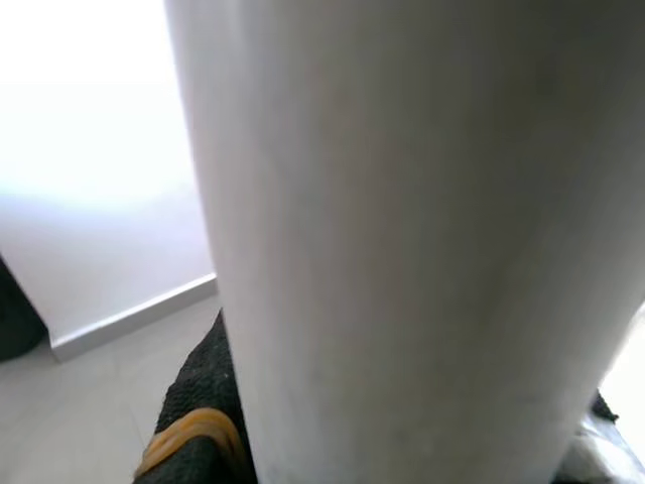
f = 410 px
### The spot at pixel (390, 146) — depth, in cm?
Looks like 4.0 centimeters.

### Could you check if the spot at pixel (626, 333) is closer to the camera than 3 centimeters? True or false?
false

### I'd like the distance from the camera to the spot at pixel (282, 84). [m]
Depth: 0.041 meters.

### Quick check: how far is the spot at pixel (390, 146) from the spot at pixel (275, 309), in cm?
It's about 2.5 centimeters.

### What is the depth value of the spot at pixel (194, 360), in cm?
Approximately 7.2 centimeters.

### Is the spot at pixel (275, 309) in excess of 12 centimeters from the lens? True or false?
false

